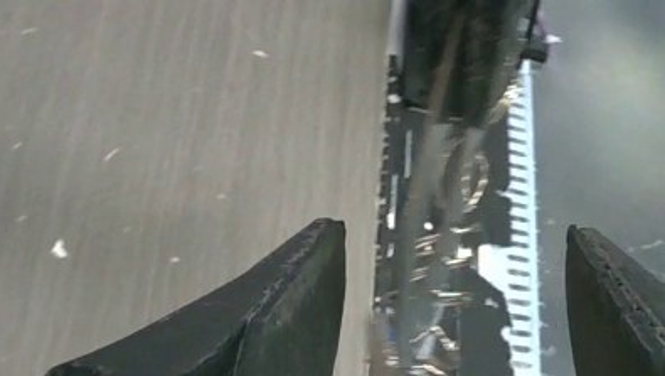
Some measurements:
> Compare the depth of the point at [611, 302] and the point at [510, 206]. Which is farther?
The more distant is the point at [510, 206].
> How far does the camera sit from the point at [248, 83] (cm)?
The camera is 52.1 cm from the point at [248, 83].
> From where the camera stands, is the point at [169, 182] or the point at [549, 37] closer?
The point at [169, 182] sits closer.
> From this vantage point, how far off is the point at [31, 132] (cm)?
Around 46.8 cm.
> Looking at this photo, what's the depth of the point at [512, 123] (cm)?
57.8 cm.
